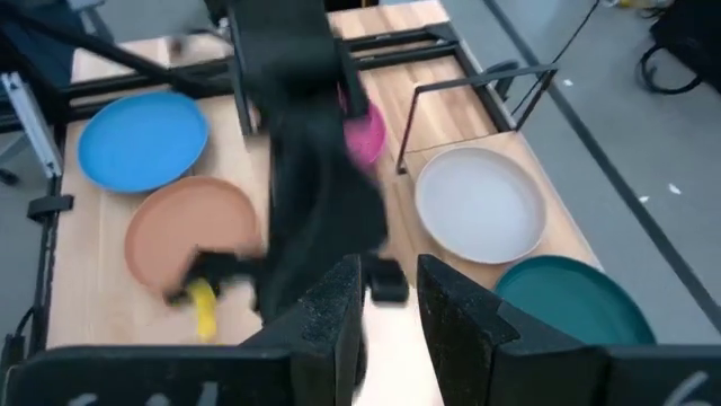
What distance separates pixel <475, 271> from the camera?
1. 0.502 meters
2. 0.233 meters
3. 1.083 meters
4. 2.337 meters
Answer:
1
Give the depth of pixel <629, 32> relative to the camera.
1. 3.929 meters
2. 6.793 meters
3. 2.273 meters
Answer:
3
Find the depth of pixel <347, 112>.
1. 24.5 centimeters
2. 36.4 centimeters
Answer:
1
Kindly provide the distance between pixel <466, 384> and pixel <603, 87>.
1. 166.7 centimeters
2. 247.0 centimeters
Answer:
2
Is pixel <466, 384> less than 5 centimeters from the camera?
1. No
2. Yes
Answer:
1
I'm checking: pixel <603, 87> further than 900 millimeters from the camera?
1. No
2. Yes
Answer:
2
